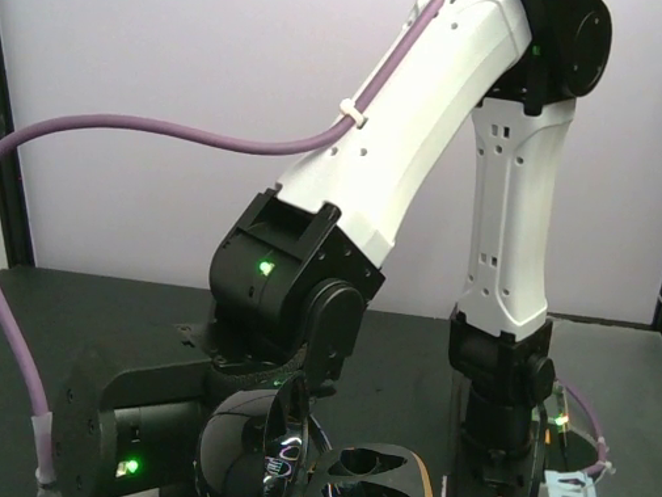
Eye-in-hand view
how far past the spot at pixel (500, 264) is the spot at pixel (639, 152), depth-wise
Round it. 0.28 m
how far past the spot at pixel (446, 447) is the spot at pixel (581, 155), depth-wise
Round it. 0.18 m
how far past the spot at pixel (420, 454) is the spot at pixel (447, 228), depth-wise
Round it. 0.26 m
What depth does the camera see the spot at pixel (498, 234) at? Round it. 0.43 m
